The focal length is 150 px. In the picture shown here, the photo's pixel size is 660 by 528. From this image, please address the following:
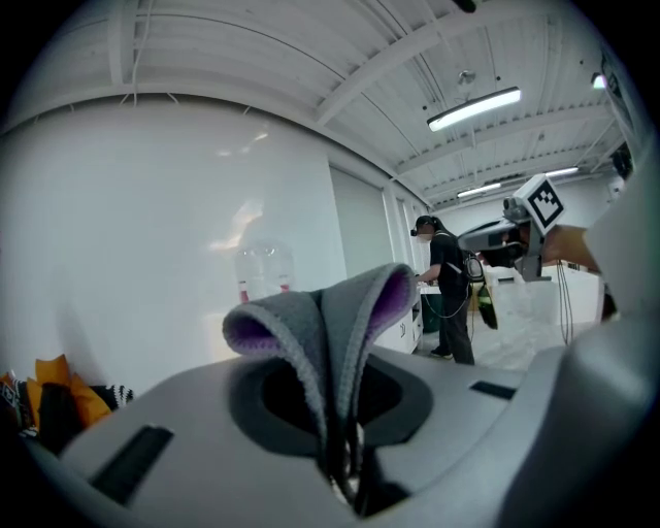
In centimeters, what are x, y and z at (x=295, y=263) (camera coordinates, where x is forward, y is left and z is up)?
(120.2, 26.5, 0.3)

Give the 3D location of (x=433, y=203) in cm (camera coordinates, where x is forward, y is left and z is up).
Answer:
(424.1, -333.3, 192.5)

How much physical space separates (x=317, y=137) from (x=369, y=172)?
3.418 feet

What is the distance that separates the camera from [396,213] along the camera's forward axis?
2.66m

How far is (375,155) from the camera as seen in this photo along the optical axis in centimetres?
209.6

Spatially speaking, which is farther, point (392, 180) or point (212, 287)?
point (392, 180)

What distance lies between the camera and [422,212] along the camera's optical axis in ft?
13.26

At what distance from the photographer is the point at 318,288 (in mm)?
1310

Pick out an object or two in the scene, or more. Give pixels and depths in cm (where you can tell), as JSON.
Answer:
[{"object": "dispenser", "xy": [264, 269], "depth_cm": 64.3}, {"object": "folded grey cloth", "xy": [330, 331]}]

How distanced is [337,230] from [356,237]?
0.52 m

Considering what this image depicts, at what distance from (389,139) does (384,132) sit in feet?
0.62

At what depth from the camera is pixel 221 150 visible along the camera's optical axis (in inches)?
34.63

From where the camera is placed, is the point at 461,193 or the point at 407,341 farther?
the point at 461,193

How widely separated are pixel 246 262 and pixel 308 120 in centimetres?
159.9

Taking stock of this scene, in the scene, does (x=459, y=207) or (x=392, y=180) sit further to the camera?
(x=459, y=207)

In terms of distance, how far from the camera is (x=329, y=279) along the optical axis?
1.40 meters

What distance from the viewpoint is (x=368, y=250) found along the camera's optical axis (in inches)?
84.75

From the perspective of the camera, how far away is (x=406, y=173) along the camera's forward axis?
249.2cm
